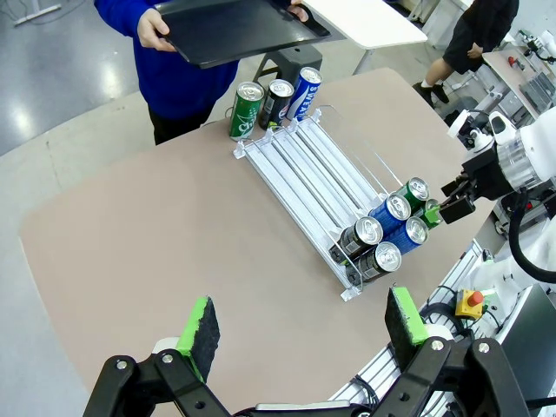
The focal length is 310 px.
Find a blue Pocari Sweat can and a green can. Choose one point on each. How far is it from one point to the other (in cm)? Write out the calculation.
Blue Pocari Sweat can: pixel (410, 234), depth ≈ 50.9 cm
Green can: pixel (249, 93), depth ≈ 56.2 cm
Offset in the image plane ≈ 38.5 cm
Depth offset = 56.2 − 50.9 = 5.3 cm
Distance = √(offset in the image plane² + depth offset²) = √(38.5² + 5.3²) = 38.9 cm
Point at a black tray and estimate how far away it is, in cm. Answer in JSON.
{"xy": [213, 32], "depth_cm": 57.1}
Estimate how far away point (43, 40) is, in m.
1.730
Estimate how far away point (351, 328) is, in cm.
56.2
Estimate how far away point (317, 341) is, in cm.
53.5
